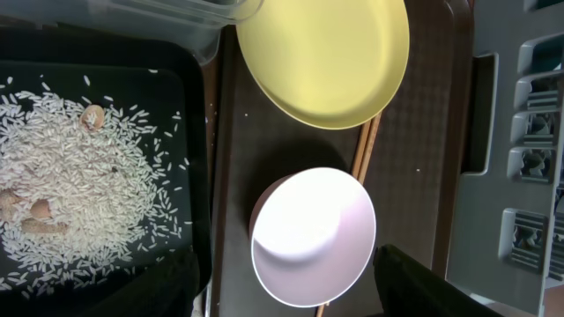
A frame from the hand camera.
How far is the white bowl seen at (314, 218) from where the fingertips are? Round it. The white bowl is 8 inches away.
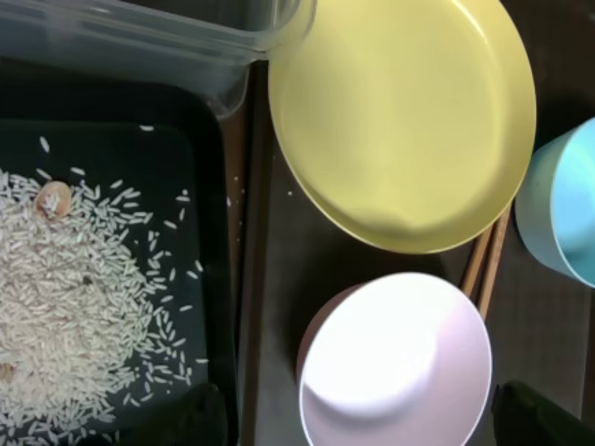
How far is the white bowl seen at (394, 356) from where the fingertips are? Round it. The white bowl is 8 inches away.
